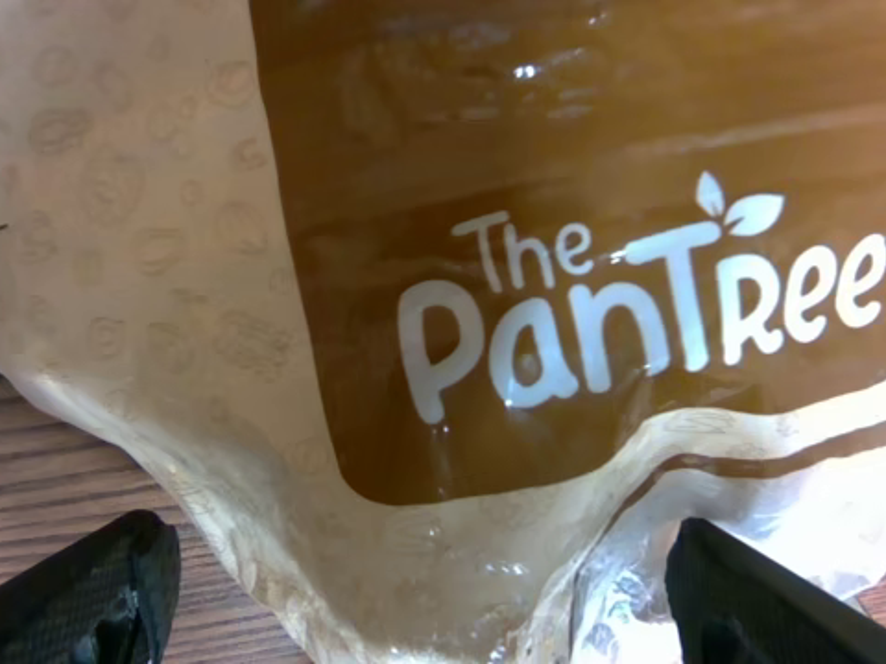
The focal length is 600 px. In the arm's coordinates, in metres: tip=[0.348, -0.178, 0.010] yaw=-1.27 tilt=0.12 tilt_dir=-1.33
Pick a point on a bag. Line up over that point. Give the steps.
Bag: at (419, 576)
Going straight down, the gripper lands at: (411, 545)
Error right in the picture ~ 0.001 m
Error up in the picture ~ 0.002 m
Picture right, in the arm's axes = (cos(yaw), sin(yaw)) = (cos(-1.27), sin(-1.27)) = (0.296, -0.955)
Picture up, in the arm's axes = (-sin(yaw), cos(yaw)) = (0.955, 0.296)
Move = error right * picture right + error up * picture up = 0.001 * (0.296, -0.955) + 0.002 * (0.955, 0.296) = (0.002, 0.000) m
Target = tip + move = (0.348, -0.178) + (0.002, 0.000) = (0.350, -0.178) m
Length of the move = sqrt(0.002**2 + 0.000**2) = 0.002 m
Lined up before moving (within 0.02 m)? 0.002 < 0.02, so yes
